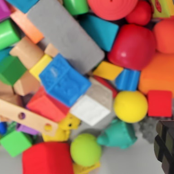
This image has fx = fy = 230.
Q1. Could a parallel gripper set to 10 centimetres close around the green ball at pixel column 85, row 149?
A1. Yes

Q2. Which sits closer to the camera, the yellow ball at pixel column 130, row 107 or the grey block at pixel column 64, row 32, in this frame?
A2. The nearer one is the grey block.

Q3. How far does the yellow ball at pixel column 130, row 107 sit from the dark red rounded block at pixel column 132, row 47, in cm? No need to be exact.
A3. roughly 11 centimetres

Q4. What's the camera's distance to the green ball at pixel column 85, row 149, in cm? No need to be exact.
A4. Roughly 44 centimetres from the viewpoint.

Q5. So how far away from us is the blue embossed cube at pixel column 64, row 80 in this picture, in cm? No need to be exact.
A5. 34 centimetres.

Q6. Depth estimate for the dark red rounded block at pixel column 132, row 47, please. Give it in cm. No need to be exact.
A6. I'd estimate 36 centimetres.

